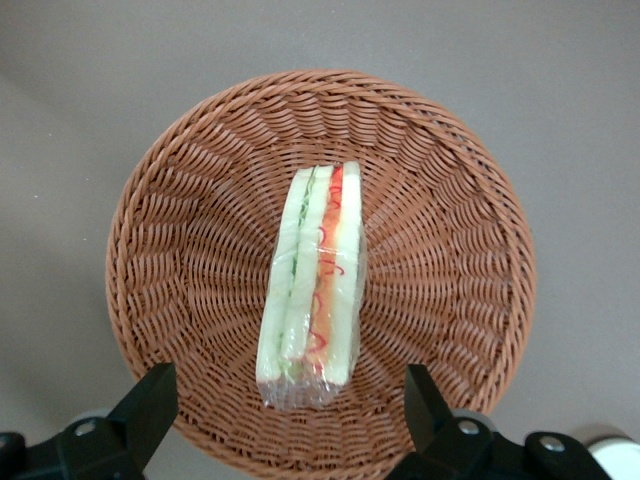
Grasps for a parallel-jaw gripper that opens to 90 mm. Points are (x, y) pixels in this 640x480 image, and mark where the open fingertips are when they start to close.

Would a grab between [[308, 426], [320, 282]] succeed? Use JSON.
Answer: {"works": false, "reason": "slips"}

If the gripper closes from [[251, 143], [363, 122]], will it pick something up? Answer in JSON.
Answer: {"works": false, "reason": "misses"}

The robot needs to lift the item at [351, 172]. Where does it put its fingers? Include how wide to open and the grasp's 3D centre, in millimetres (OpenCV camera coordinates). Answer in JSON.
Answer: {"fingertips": [[242, 317], [381, 308]], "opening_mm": 79, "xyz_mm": [-7, 38, 219]}

